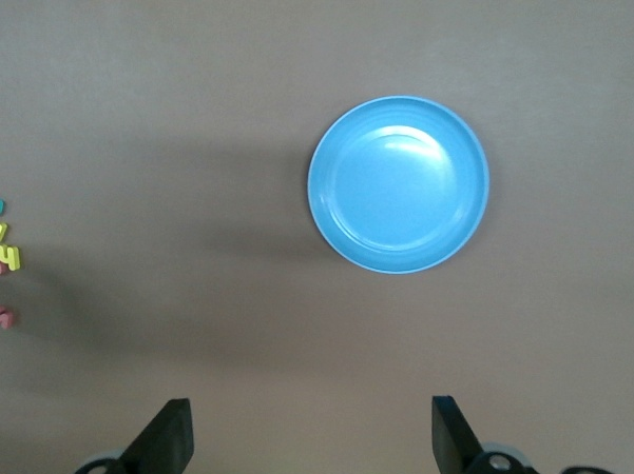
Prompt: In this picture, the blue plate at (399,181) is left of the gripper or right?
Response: Right.

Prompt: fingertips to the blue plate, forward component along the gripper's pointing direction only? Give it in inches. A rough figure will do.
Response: Approximately 12 inches.

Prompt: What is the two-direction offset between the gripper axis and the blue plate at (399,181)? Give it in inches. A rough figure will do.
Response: Right 3 inches, up 4 inches.

